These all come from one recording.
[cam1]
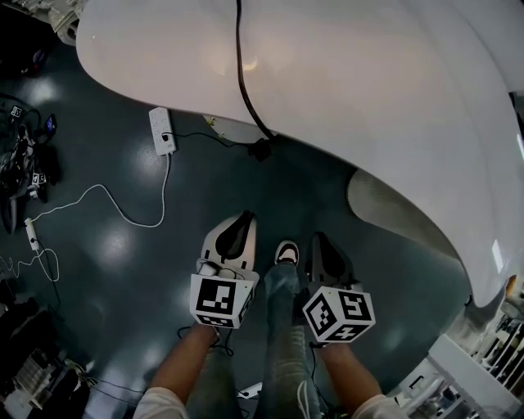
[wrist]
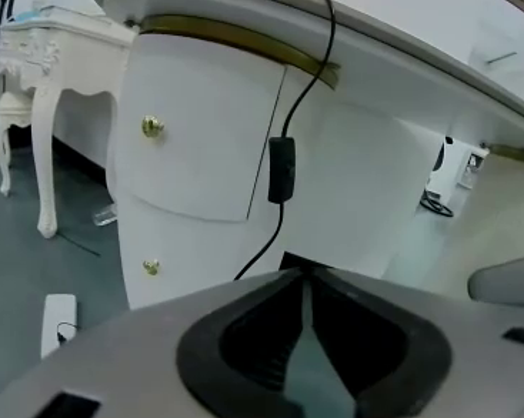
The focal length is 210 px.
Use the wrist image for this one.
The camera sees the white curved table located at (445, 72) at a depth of 14.7 cm.
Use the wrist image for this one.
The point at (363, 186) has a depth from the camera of 71.0 cm.
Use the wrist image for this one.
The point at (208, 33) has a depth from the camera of 20.4 cm.
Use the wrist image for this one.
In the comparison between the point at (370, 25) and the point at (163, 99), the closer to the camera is the point at (370, 25).
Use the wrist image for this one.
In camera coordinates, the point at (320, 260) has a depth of 89.1 cm.
